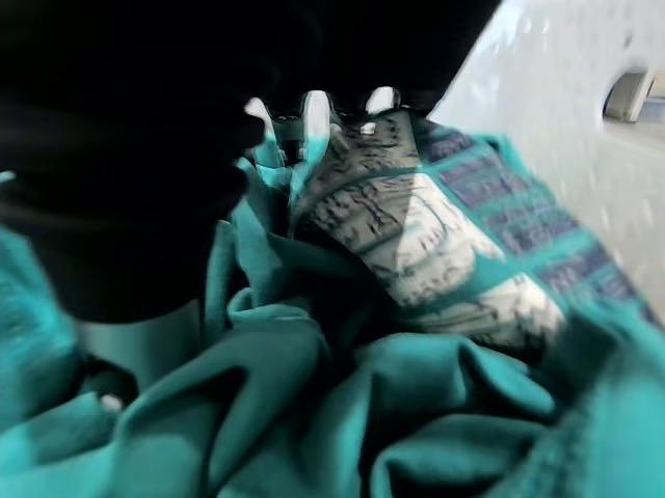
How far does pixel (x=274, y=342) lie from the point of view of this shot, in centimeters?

7.4 centimeters

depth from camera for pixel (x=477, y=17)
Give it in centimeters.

7.5 centimeters

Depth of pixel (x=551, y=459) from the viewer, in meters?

0.061 meters

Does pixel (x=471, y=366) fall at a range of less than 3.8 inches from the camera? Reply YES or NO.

YES

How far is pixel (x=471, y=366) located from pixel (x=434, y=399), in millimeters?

11 millimeters

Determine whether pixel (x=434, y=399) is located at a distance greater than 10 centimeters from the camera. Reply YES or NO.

NO

